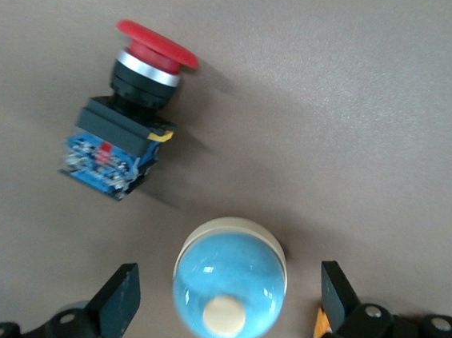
(1) To tow the outer bell near x=230, y=283 over to the red push button near x=134, y=122, which way should the robot drag it, right or left?
Solution: Left
(2) If the two objects switched spots, which would shift left in the camera's view, the red push button near x=134, y=122 or the outer bell near x=230, y=283?
Solution: The outer bell
